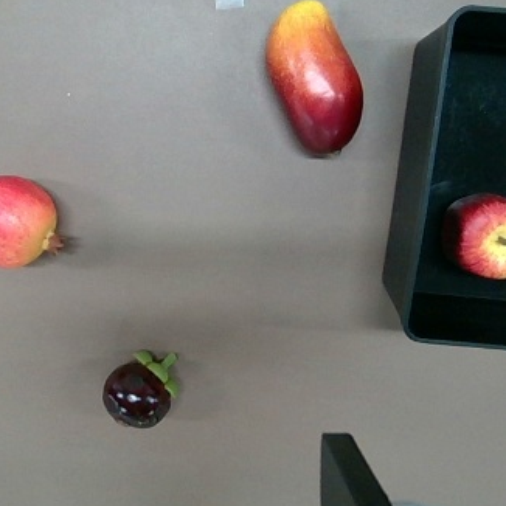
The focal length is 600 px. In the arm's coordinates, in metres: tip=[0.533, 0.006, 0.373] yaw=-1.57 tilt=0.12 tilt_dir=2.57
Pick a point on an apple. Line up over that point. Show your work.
Apple: at (492, 236)
Where the gripper would land: (201, 210)
Offset right in the picture ≈ 0.227 m
Offset up in the picture ≈ -0.011 m
Picture right, in the arm's axes = (cos(yaw), sin(yaw)) = (cos(-1.57), sin(-1.57)) = (0.001, -1.000)
Picture up, in the arm's axes = (-sin(yaw), cos(yaw)) = (1.000, 0.001)
Move = offset right × picture right + offset up × picture up = 0.227 × (0.001, -1.000) + (-0.011) × (1.000, 0.001) = (-0.011, -0.227) m
Target = tip + move = (0.533, 0.006) + (-0.011, -0.227) = (0.522, -0.221) m
Length of the move = √((-0.011)² + (-0.227)²) = 0.227 m
Already lined up (within 0.02 m)? 0.227 ≥ 0.02, so no
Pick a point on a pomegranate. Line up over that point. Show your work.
Pomegranate: at (10, 221)
Where the gripper would land: (201, 210)
Offset right in the picture ≈ -0.149 m
Offset up in the picture ≈ 0.006 m
Picture right, in the arm's axes = (cos(yaw), sin(yaw)) = (cos(-1.57), sin(-1.57)) = (0.001, -1.000)
Picture up, in the arm's axes = (-sin(yaw), cos(yaw)) = (1.000, 0.001)
Move = offset right × picture right + offset up × picture up = -0.149 × (0.001, -1.000) + 0.006 × (1.000, 0.001) = (0.006, 0.149) m
Target = tip + move = (0.533, 0.006) + (0.006, 0.149) = (0.539, 0.155) m
Length of the move = √(0.006² + 0.149²) = 0.149 m
Already lined up (within 0.02 m)? 0.149 ≥ 0.02, so no
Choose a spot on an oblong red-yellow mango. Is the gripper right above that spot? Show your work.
Oblong red-yellow mango: at (315, 75)
Where the gripper would land: (201, 210)
Offset right in the picture ≈ 0.091 m
Offset up in the picture ≈ 0.113 m
Picture right, in the arm's axes = (cos(yaw), sin(yaw)) = (cos(-1.57), sin(-1.57)) = (0.001, -1.000)
Picture up, in the arm's axes = (-sin(yaw), cos(yaw)) = (1.000, 0.001)
Move = offset right × picture right + offset up × picture up = 0.091 × (0.001, -1.000) + 0.113 × (1.000, 0.001) = (0.113, -0.091) m
Target = tip + move = (0.533, 0.006) + (0.113, -0.091) = (0.646, -0.085) m
Length of the move = √(0.113² + (-0.091)²) = 0.145 m
Lined up (within 0.02 m)? 0.145 ≥ 0.02, so no
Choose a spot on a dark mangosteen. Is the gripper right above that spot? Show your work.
Dark mangosteen: at (138, 390)
Where the gripper would land: (201, 210)
Offset right in the picture ≈ -0.055 m
Offset up in the picture ≈ -0.148 m
Picture right, in the arm's axes = (cos(yaw), sin(yaw)) = (cos(-1.57), sin(-1.57)) = (0.001, -1.000)
Picture up, in the arm's axes = (-sin(yaw), cos(yaw)) = (1.000, 0.001)
Move = offset right × picture right + offset up × picture up = -0.055 × (0.001, -1.000) + (-0.148) × (1.000, 0.001) = (-0.148, 0.055) m
Target = tip + move = (0.533, 0.006) + (-0.148, 0.055) = (0.385, 0.061) m
Length of the move = √((-0.148)² + 0.055²) = 0.158 m
Lined up (within 0.02 m)? 0.158 ≥ 0.02, so no
